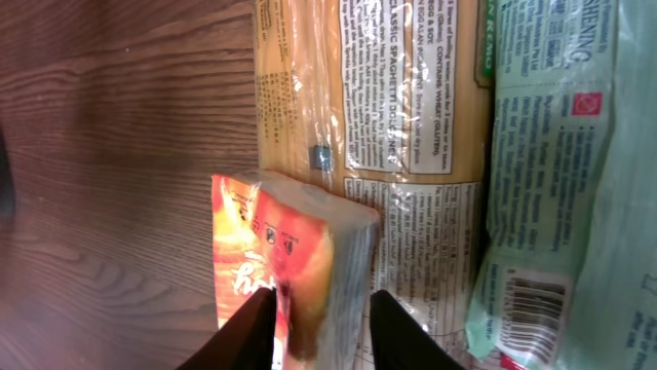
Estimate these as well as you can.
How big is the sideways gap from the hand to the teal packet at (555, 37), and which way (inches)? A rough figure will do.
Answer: 2 inches right
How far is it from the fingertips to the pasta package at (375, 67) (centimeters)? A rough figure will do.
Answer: about 7 centimeters
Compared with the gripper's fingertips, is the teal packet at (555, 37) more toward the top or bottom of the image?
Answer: top
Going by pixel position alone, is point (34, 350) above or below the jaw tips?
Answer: below
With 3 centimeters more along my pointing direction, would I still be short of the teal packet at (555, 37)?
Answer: no
